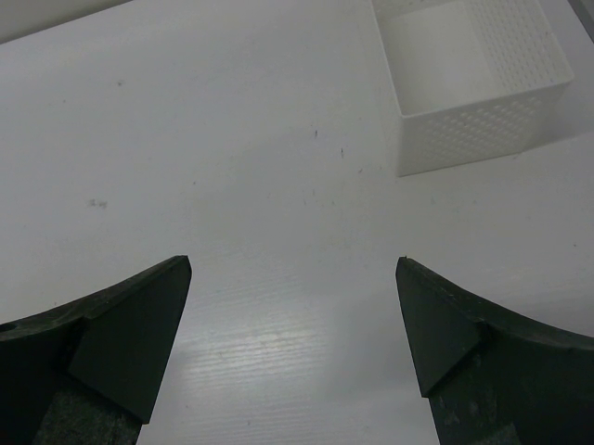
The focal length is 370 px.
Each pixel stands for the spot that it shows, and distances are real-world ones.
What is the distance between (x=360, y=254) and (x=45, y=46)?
54.3 centimetres

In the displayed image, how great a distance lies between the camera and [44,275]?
39.7cm

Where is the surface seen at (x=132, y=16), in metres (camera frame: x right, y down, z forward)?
(-0.242, -0.285, 0.504)

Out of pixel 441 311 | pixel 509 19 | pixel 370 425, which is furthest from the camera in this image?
pixel 509 19

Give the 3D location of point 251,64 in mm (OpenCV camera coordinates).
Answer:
(-64, -186, 435)

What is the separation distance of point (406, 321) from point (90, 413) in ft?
0.335

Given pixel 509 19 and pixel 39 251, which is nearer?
pixel 509 19

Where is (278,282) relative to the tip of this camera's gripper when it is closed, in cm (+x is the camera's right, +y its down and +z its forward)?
(-1.9, 4.0, 19.5)

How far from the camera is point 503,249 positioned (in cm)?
31.5

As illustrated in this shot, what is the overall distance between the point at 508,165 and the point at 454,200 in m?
0.061

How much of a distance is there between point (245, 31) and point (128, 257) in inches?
12.07

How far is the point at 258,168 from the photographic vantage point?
1.271ft

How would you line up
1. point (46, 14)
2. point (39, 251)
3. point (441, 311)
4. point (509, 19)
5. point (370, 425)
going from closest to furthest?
point (441, 311), point (370, 425), point (509, 19), point (39, 251), point (46, 14)

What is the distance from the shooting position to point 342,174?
0.366m

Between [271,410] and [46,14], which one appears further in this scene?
[46,14]

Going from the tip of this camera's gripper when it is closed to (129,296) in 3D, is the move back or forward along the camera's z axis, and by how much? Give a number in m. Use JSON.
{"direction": "back", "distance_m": 0.048}

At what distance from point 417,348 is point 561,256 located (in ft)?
0.840

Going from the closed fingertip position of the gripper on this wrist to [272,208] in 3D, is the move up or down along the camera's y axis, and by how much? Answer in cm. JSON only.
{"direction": "up", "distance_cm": 3.1}

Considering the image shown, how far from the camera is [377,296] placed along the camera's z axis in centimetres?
32.3

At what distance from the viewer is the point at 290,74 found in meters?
0.419

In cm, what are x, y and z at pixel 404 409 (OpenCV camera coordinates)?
(8.0, 15.3, 29.1)

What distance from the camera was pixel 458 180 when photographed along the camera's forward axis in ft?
1.122

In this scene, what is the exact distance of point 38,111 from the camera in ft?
1.576

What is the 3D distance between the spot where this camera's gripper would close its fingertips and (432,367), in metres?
0.065

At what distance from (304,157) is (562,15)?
1.007 feet

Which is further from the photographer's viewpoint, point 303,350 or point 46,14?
point 46,14

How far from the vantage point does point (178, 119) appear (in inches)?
16.92
